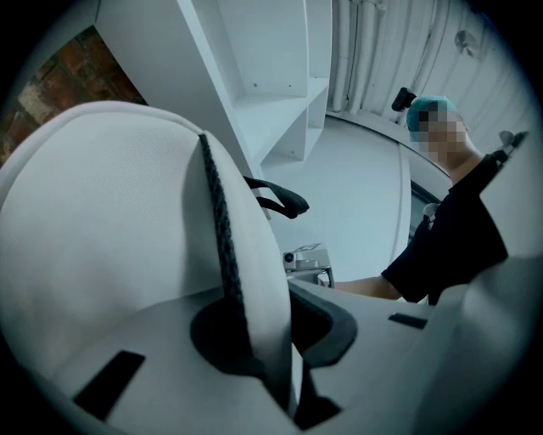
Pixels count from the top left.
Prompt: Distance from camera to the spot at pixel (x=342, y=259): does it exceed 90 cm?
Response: No.

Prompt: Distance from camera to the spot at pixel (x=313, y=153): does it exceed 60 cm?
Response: Yes.

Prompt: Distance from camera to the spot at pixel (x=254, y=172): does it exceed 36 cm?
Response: No.

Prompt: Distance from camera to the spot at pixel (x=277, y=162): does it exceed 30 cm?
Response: Yes.

